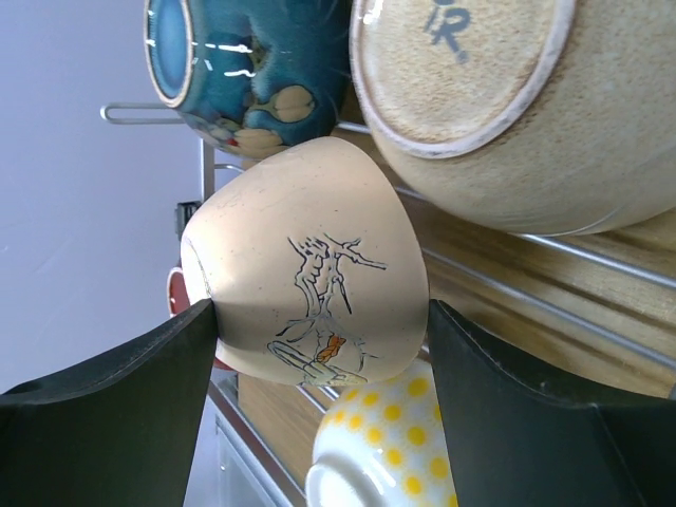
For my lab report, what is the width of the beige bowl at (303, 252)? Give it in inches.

Approx. 2.8 in

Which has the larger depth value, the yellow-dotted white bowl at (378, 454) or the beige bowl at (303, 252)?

The yellow-dotted white bowl

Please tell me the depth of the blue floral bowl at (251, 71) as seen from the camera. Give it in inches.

Approx. 7.3 in

